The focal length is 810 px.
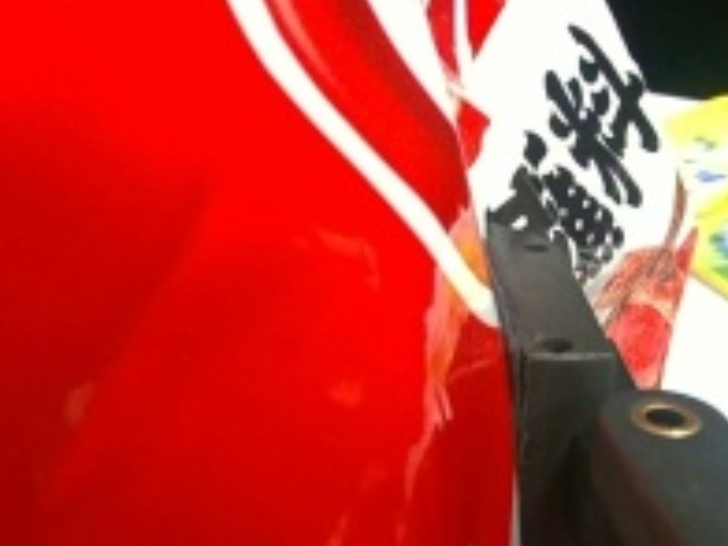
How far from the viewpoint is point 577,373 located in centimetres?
8.2

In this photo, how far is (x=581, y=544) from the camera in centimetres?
8.3

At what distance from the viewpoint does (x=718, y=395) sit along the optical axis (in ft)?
1.15

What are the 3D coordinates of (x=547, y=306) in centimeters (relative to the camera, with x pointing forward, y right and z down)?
(9.2, 2.1, 0.4)

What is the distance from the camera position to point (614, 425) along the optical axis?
73 mm

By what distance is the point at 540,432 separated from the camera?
0.08 meters

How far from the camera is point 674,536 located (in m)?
0.06

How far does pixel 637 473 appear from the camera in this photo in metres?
0.07

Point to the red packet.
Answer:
(5, 347)

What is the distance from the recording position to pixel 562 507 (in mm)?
85
